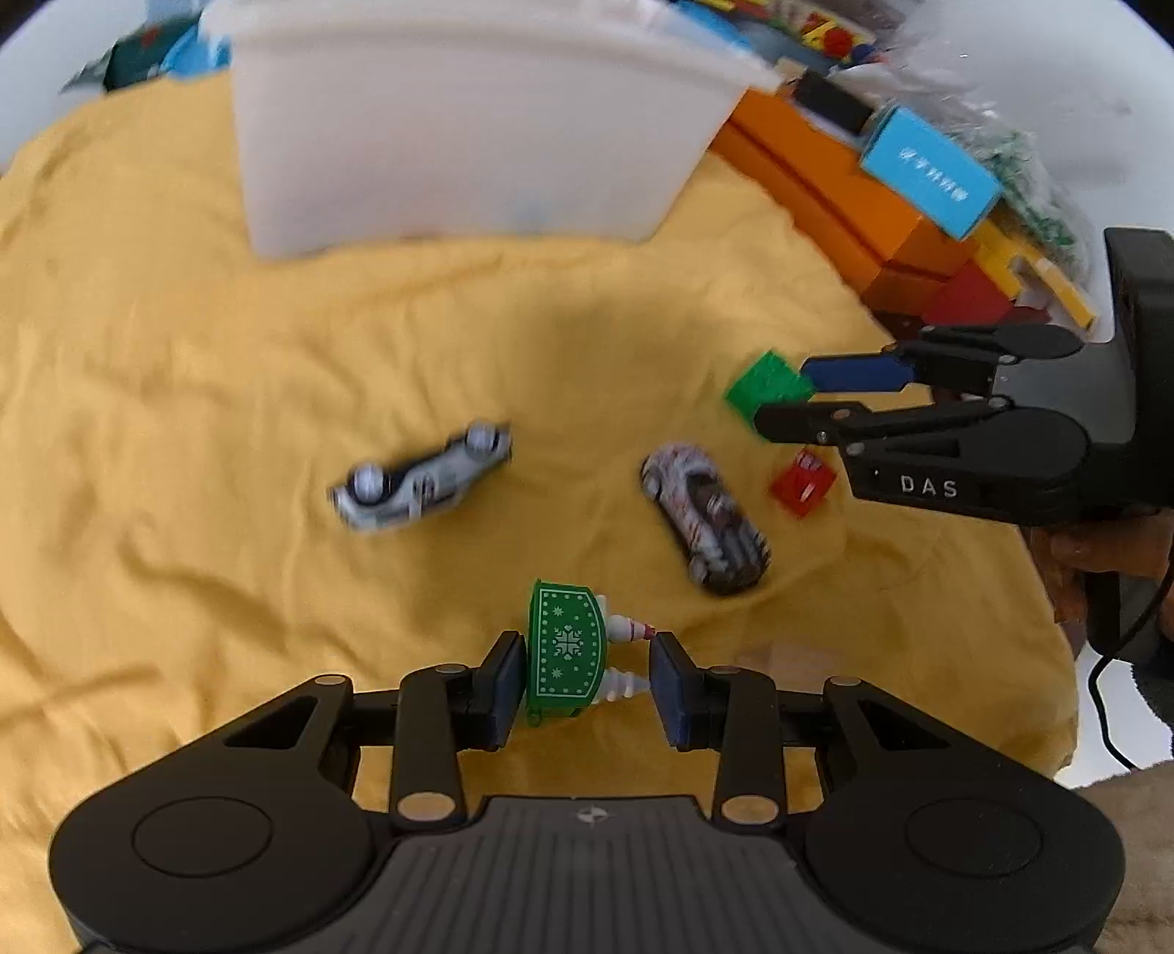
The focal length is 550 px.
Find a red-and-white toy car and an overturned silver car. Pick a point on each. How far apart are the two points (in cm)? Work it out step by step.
Red-and-white toy car: pixel (704, 514), depth ≈ 19.8 cm
Overturned silver car: pixel (423, 478), depth ≈ 16.4 cm
Offset in the image plane ≈ 9.4 cm
Depth offset = 19.8 - 16.4 = 3.4 cm
Total distance = √(offset in the image plane² + depth offset²) = √(9.4² + 3.4²) = 10.0 cm
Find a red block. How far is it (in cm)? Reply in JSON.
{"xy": [803, 484], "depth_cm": 22.5}
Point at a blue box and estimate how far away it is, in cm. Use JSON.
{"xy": [931, 173], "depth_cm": 27.6}
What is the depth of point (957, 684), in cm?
21.5
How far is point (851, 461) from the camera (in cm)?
17.2
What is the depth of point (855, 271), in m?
0.360
